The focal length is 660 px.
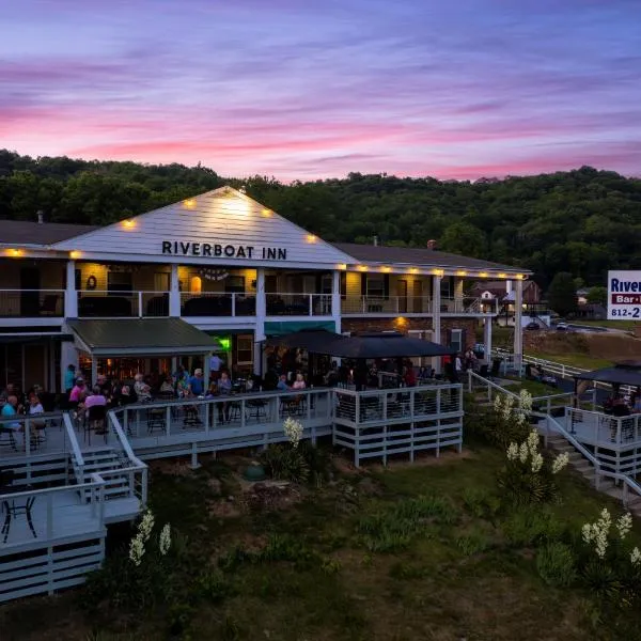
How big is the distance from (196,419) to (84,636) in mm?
6969

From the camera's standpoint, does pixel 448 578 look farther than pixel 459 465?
No

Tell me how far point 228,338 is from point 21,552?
48.4 ft

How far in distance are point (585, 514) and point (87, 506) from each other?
40.0 feet

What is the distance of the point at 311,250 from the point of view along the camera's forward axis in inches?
1030

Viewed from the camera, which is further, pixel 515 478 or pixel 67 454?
pixel 515 478

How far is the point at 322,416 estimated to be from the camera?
60.7 ft

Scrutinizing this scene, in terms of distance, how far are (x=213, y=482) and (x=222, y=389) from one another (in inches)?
156

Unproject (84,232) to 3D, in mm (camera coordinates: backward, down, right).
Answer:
(-23406, -3130, -8365)

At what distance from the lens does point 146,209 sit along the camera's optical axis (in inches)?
2265

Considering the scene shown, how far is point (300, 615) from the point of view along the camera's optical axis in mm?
11234

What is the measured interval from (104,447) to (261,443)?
450 centimetres

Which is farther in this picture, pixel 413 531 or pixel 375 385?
pixel 375 385

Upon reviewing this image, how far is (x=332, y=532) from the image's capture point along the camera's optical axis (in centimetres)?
1395

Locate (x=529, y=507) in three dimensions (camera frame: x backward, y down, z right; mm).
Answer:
(-16406, 4667, 5198)

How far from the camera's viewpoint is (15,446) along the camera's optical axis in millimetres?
13969

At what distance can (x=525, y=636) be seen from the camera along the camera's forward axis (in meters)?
11.5

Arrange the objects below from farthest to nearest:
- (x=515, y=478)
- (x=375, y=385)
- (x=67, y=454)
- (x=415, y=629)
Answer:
1. (x=375, y=385)
2. (x=515, y=478)
3. (x=67, y=454)
4. (x=415, y=629)

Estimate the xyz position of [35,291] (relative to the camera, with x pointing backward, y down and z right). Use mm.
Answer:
(-21188, -944, -9151)

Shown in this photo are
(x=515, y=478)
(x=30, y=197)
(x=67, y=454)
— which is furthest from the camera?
(x=30, y=197)

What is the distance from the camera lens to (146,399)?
55.1 ft

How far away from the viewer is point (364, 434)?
18.3 m

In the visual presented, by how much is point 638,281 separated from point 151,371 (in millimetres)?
16187
